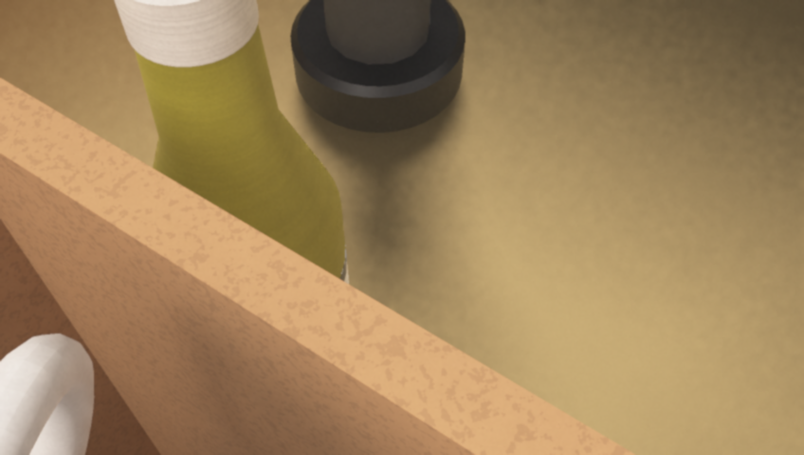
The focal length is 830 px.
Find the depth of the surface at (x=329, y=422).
160 millimetres
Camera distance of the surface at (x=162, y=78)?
186 millimetres
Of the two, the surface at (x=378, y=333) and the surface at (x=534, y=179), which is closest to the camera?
the surface at (x=378, y=333)
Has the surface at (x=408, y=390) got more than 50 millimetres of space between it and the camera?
yep
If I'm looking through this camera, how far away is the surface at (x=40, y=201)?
167 millimetres
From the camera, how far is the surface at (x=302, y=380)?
151 millimetres
